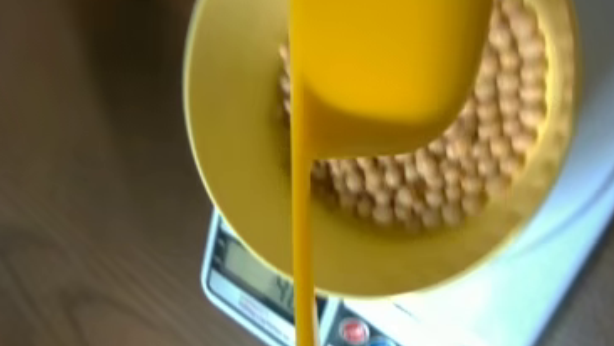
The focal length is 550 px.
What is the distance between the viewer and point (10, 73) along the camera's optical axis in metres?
0.39

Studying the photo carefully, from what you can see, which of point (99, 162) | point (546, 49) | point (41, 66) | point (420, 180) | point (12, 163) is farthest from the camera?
point (12, 163)

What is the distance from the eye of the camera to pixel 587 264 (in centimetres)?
19.8

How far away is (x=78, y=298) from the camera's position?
14.60 inches

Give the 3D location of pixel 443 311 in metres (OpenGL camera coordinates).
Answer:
(0.052, -0.053, -0.205)

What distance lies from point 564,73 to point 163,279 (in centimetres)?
25.8

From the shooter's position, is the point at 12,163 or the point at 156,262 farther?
the point at 12,163

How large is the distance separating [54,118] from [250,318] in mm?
204

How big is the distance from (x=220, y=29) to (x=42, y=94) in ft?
0.79

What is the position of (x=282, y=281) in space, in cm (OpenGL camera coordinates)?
(-1.1, -5.1, -25.2)

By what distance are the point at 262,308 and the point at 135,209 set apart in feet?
0.38

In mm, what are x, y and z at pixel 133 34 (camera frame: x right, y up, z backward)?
(-100, 79, -317)

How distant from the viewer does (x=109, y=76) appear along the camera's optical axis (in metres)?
0.33

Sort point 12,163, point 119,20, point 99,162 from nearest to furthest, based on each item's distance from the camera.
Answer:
point 119,20 < point 99,162 < point 12,163

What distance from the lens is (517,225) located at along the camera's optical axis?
13.0cm

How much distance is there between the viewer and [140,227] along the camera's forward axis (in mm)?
329

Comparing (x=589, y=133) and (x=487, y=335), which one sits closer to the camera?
(x=589, y=133)

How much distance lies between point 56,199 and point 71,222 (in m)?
0.02

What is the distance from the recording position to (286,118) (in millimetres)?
204

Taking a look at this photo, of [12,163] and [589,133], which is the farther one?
[12,163]

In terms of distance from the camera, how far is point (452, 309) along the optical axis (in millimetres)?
203

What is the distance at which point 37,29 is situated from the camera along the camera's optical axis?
1.203ft

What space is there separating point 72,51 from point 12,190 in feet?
0.42
